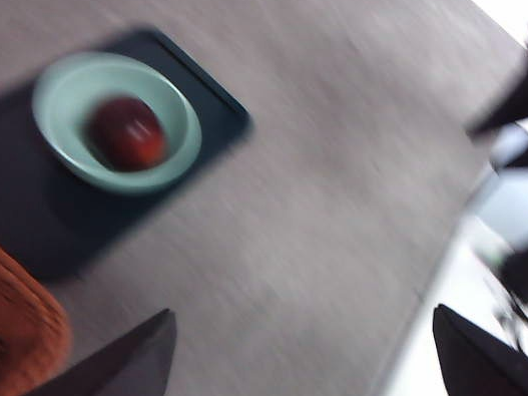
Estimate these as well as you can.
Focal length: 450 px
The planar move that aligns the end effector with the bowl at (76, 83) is two hundred one millimetres to the left and thirty-five millimetres up.
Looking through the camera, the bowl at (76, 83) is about three hundred ninety-eight millimetres away.
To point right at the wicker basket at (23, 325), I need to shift one hundred eighty-four millimetres to the left and one hundred two millimetres down.
